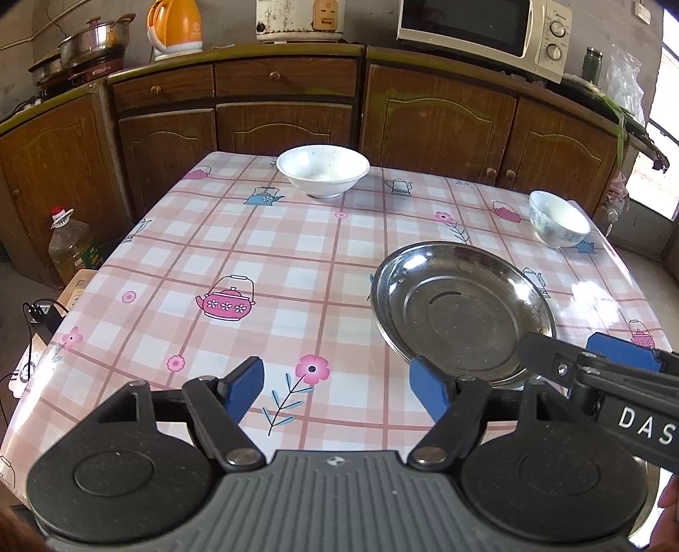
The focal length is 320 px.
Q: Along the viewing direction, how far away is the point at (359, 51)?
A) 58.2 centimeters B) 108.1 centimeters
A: A) 58.2 centimeters
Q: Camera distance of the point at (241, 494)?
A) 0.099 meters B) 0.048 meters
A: B) 0.048 meters
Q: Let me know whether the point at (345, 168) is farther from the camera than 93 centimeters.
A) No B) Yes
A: A) No
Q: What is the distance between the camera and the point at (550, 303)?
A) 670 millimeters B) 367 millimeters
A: B) 367 millimeters
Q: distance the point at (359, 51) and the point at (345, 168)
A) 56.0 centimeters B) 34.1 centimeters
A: B) 34.1 centimeters
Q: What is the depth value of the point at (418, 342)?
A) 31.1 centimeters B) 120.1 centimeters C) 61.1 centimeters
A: A) 31.1 centimeters
